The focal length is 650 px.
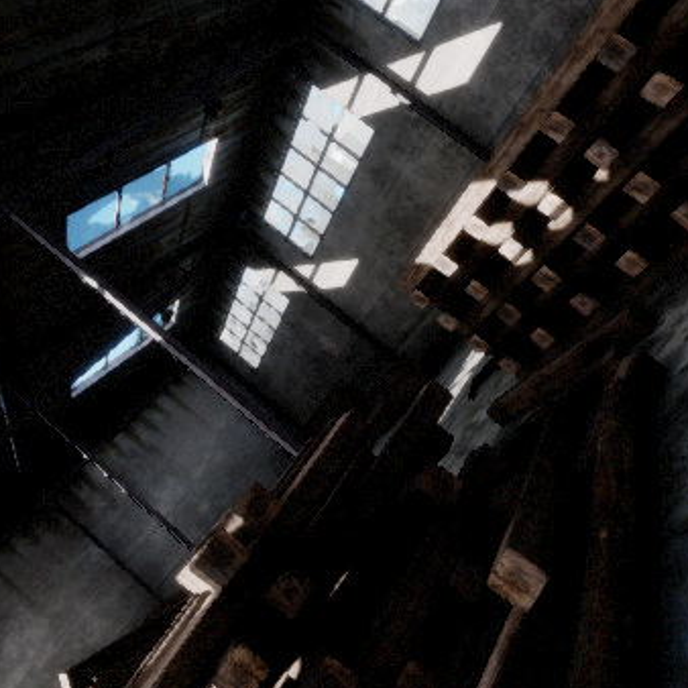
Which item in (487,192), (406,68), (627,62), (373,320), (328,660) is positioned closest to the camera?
(328,660)

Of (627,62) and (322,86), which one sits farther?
(322,86)

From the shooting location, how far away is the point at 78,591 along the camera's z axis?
72.5ft

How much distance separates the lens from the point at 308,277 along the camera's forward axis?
794 inches

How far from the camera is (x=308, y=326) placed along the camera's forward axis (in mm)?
21979

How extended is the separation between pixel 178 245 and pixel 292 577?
52.1 ft

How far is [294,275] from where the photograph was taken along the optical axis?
802 inches

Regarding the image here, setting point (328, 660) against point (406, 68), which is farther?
point (406, 68)

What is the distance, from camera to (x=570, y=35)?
11115 mm

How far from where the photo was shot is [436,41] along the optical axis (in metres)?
12.5

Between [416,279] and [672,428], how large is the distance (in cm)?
450

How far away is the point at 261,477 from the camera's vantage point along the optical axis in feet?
84.4

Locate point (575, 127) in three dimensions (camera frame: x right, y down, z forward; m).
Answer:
(2.13, -2.04, 5.89)

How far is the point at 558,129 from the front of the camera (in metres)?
5.69

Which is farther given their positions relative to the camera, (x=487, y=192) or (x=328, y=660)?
(x=487, y=192)

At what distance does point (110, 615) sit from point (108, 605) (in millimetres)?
311

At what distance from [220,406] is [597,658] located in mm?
24373

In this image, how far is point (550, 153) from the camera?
6221mm

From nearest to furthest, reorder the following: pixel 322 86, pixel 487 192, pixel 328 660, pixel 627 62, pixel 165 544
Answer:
1. pixel 328 660
2. pixel 627 62
3. pixel 487 192
4. pixel 322 86
5. pixel 165 544

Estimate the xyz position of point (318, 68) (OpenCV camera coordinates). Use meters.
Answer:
(-0.62, -6.52, 14.53)

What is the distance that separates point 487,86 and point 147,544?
739 inches

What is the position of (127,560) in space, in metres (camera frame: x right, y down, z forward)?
(-7.38, 7.11, 22.95)

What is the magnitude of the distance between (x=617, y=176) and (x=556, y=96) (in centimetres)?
95
